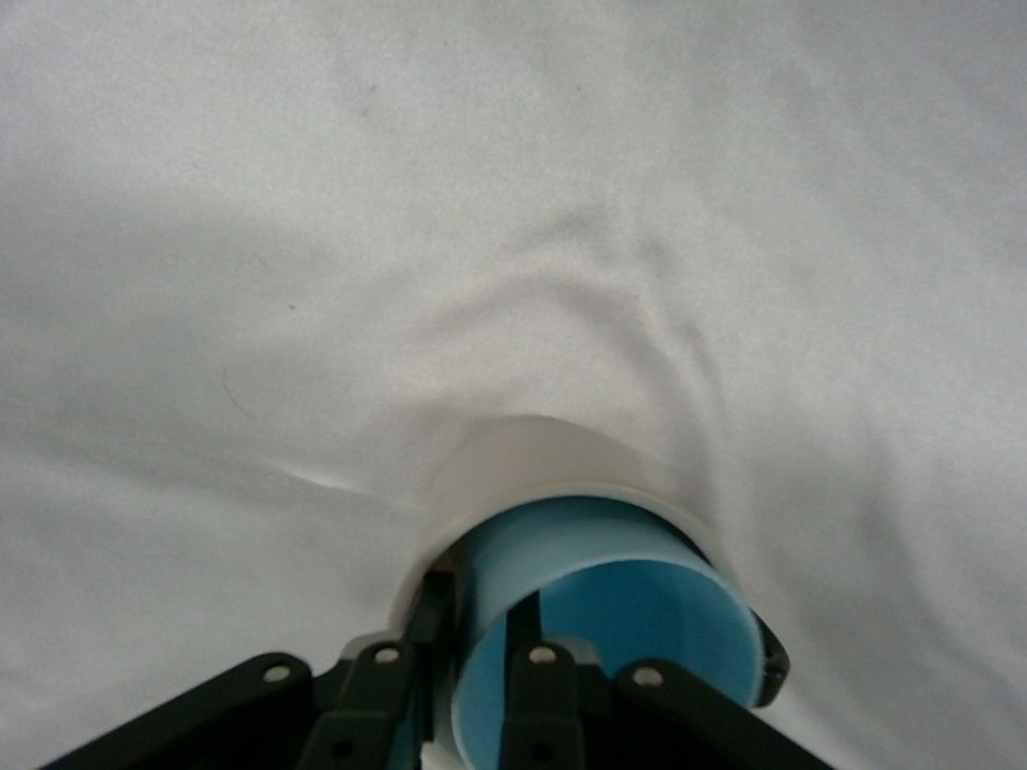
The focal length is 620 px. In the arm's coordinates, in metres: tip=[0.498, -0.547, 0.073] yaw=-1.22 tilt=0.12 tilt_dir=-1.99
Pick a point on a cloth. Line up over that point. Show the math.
Cloth: at (318, 239)
Going straight down, the gripper lands at: (479, 626)
Error right in the image ≈ -0.052 m
Error up in the image ≈ 0.105 m
Image right, in the arm's axes = (cos(yaw), sin(yaw)) = (cos(-1.22), sin(-1.22)) = (0.344, -0.939)
Image up, in the arm's axes = (-sin(yaw), cos(yaw)) = (0.939, 0.344)
Move = error right * image right + error up * image up = -0.052 * (0.344, -0.939) + 0.105 * (0.939, 0.344) = (0.081, 0.085) m
Goal = tip + move = (0.498, -0.547) + (0.081, 0.085) = (0.579, -0.462) m
Length of the move = sqrt(0.081^2 + 0.085^2) = 0.117 m
Lined up before the move (within 0.02 m)? 0.117 >= 0.02, so no
